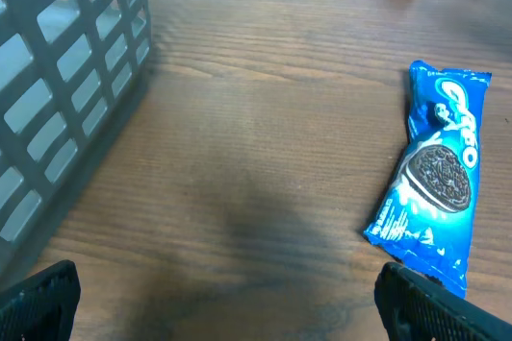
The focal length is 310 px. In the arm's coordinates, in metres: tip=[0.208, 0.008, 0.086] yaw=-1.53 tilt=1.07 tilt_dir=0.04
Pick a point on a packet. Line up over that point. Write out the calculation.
Packet: at (420, 227)
Spot straight below the gripper: (221, 327)
Error right in the image ~ 0.118 m
Error up in the image ~ 0.052 m
Image right, in the arm's axes = (cos(yaw), sin(yaw)) = (cos(-1.53), sin(-1.53)) = (0.041, -0.999)
Image up, in the arm's axes = (-sin(yaw), cos(yaw)) = (0.999, 0.041)
Move = error right * image right + error up * image up = 0.118 * (0.041, -0.999) + 0.052 * (0.999, 0.041) = (0.057, -0.116) m
Goal = tip + move = (0.208, 0.008) + (0.057, -0.116) = (0.265, -0.108) m
Length of the move = sqrt(0.057**2 + (-0.116)**2) = 0.129 m
Lined up before moving (within 0.02 m)? 0.129 >= 0.02, so no
